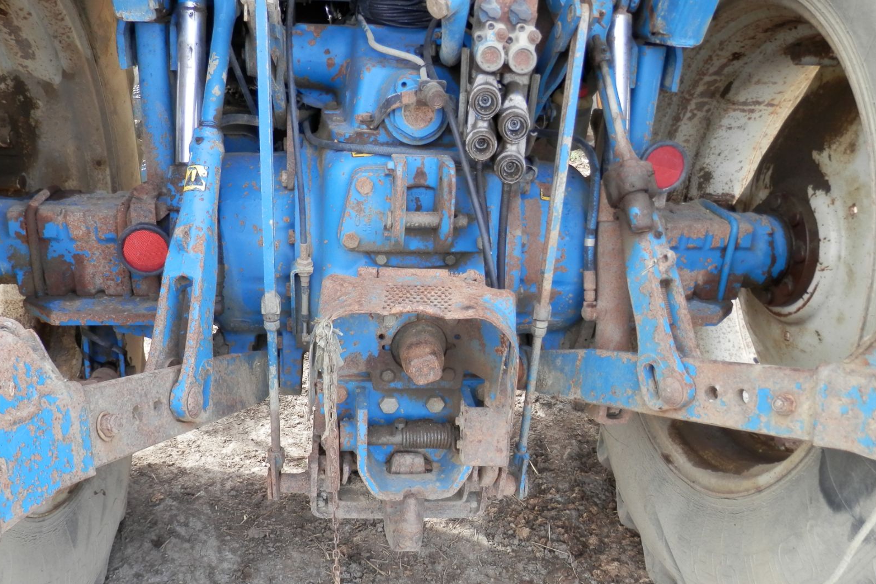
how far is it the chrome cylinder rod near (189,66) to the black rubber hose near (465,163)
Roughly 0.60 m
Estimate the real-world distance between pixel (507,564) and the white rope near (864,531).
Roughly 1.09 m
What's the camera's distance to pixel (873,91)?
Roughly 1.52 m
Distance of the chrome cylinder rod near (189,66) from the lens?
Roughly 1.78 m
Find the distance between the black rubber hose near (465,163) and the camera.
Roughly 1.69 m
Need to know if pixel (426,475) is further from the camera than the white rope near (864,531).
Yes
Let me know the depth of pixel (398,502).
Roughly 1.73 m
